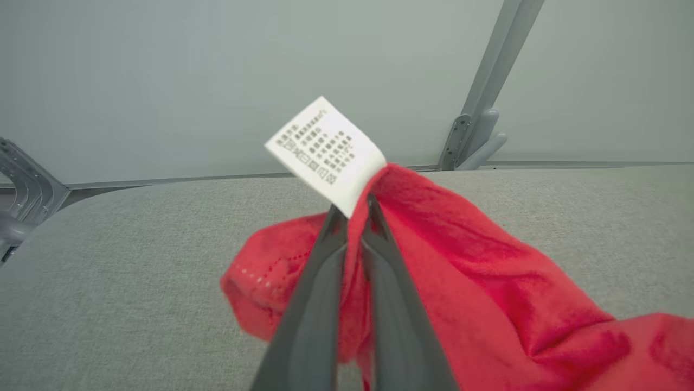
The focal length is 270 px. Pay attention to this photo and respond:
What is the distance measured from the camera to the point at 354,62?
17.60 inches

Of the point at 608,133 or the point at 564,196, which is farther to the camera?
the point at 608,133

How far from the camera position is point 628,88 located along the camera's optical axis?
500 mm

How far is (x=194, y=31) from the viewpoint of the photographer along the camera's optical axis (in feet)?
1.317

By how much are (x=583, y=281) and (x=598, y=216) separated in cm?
9.1

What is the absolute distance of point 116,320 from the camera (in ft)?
0.594

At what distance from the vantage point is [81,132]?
1.734ft

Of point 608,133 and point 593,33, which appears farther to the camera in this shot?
point 608,133

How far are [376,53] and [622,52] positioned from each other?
0.449 metres

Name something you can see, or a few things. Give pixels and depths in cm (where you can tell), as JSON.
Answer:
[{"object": "grey bench", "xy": [108, 260], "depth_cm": 21.3}, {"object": "garment", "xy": [488, 271]}, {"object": "white care label", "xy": [325, 152]}]

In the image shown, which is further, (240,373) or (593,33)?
(593,33)

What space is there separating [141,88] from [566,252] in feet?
2.156

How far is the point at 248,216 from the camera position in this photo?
24.5 cm

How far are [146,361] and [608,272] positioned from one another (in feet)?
1.152

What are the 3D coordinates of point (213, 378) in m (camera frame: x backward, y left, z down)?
(-0.158, 0.084, 0.120)

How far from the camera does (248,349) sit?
169 millimetres

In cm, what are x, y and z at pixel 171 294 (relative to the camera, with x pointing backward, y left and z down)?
(-19.3, 13.3, 8.2)

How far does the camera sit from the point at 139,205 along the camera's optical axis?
0.258 metres
